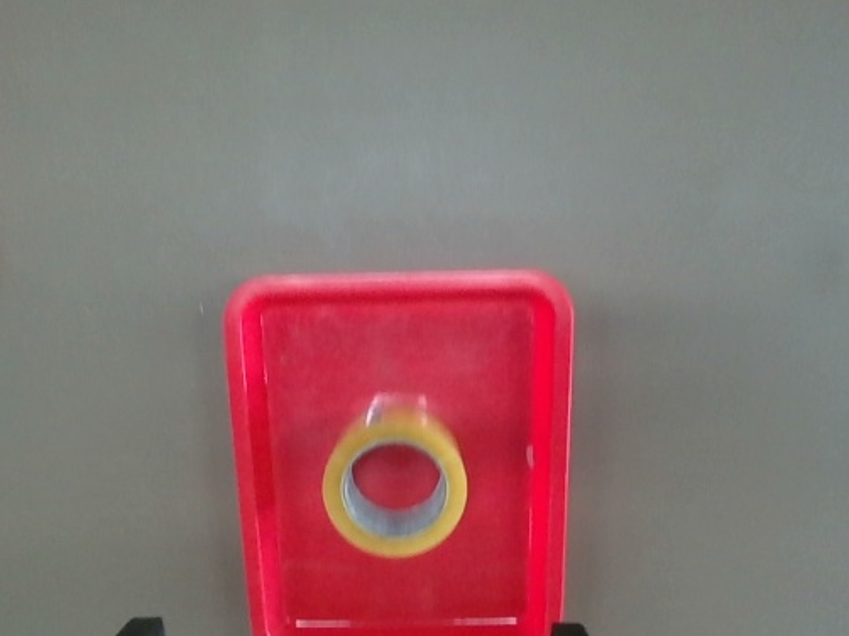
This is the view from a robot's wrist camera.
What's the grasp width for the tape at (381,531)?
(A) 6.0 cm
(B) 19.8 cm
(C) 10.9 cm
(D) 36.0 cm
C
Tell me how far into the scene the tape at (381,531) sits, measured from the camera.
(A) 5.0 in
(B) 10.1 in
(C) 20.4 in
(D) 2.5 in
C
